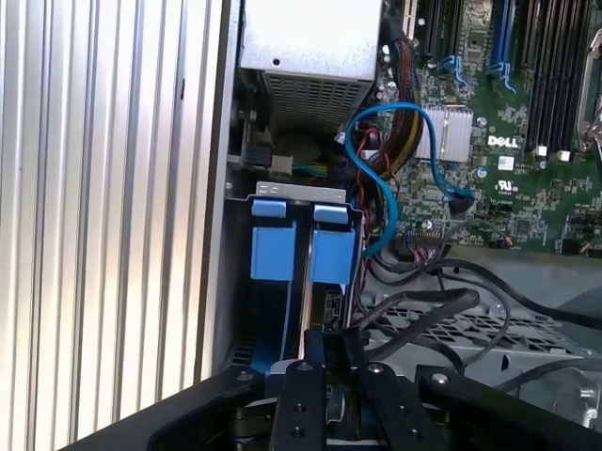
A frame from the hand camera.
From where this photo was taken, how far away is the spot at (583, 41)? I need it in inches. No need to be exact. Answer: Approximately 12 inches.
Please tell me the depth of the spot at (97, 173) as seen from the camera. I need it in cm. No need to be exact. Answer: Approximately 33 centimetres.
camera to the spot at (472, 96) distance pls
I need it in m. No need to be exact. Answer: Approximately 0.31 metres.
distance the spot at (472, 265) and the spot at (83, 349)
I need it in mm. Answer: Approximately 360 millimetres.
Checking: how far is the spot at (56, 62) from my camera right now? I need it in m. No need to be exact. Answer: Approximately 0.32 metres.
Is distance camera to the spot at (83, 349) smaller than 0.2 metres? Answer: No.
